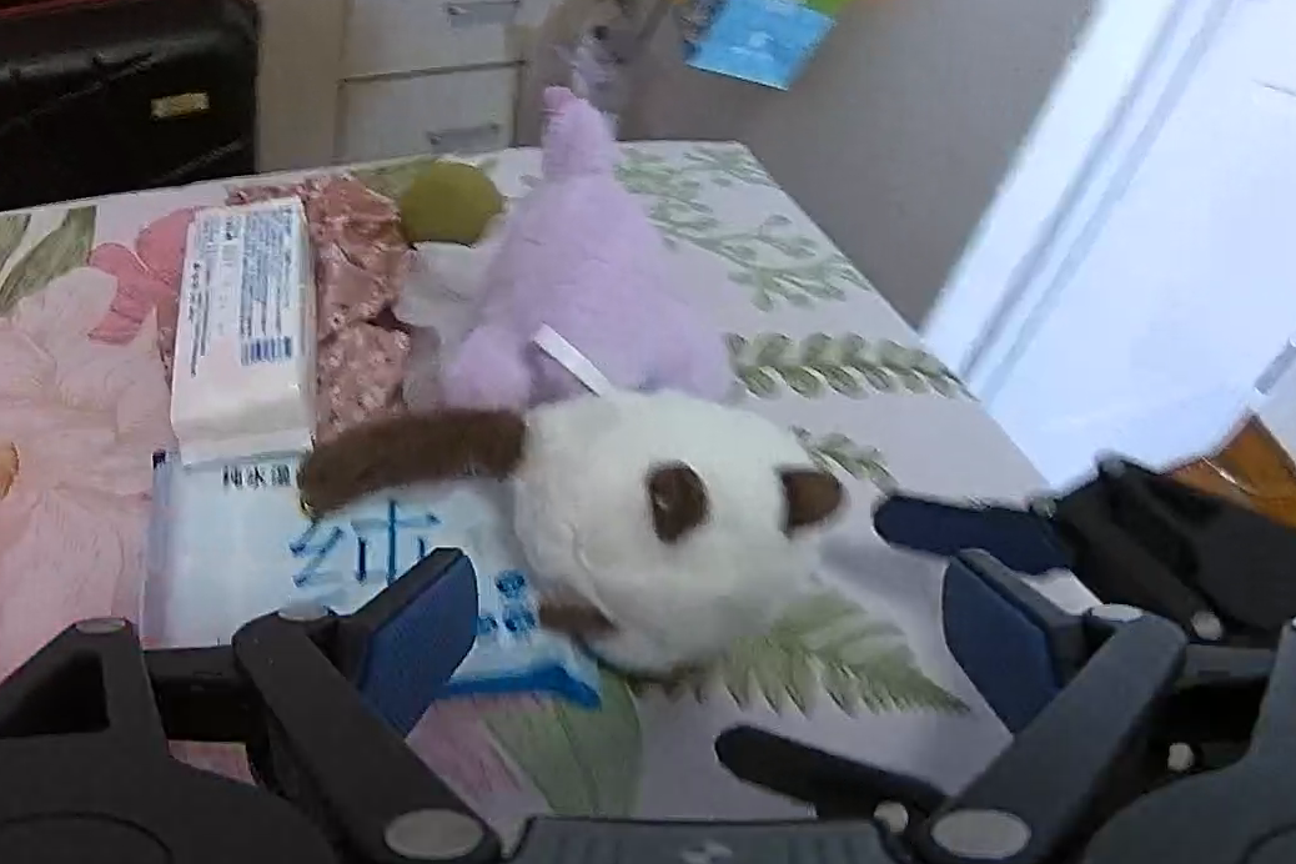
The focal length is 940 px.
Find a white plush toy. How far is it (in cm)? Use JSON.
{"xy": [673, 521], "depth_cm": 21.5}
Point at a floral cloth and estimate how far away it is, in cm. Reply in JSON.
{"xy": [63, 301], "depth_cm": 27.9}
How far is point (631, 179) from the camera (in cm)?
44.1
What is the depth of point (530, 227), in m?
0.26
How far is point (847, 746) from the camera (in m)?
0.26
